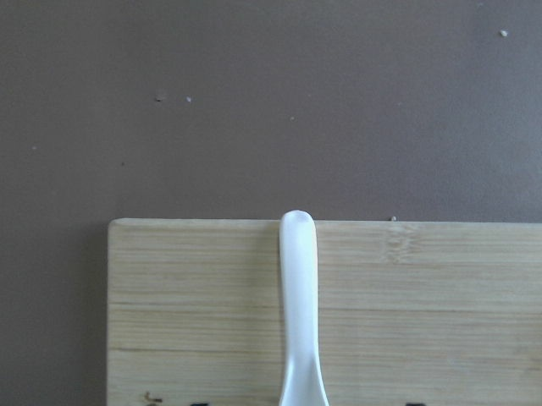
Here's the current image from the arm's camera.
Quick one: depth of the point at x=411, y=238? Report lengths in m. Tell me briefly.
Approximately 0.189 metres.
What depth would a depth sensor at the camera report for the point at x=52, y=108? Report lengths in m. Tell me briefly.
Maybe 0.211 metres.
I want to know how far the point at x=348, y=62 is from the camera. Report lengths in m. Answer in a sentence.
It's 0.206 metres away.
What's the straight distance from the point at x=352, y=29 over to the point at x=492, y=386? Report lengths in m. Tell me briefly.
About 0.192 metres, straight-line.
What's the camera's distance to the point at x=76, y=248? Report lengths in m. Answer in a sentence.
I'd estimate 0.212 metres.
